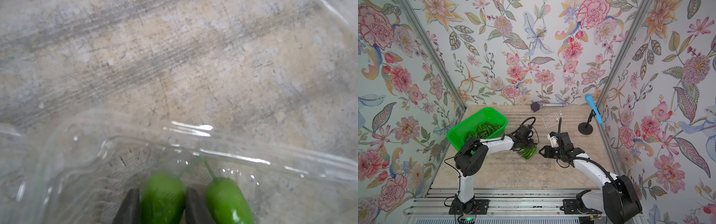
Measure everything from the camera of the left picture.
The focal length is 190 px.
Between the spot at pixel (88, 184) and the spot at pixel (294, 186), how much farther out is the latter? Round it. Don't use digits.
three centimetres
Estimate the distance between the camera and the spot at pixel (41, 159). Round it. Don't use digits.
ten centimetres
Give the depth of the spot at pixel (246, 178) relative to the camera. Round it. Don't use digits.
thirteen centimetres
Range to the spot at pixel (287, 170)? Round it. Don't use digits.
fourteen centimetres
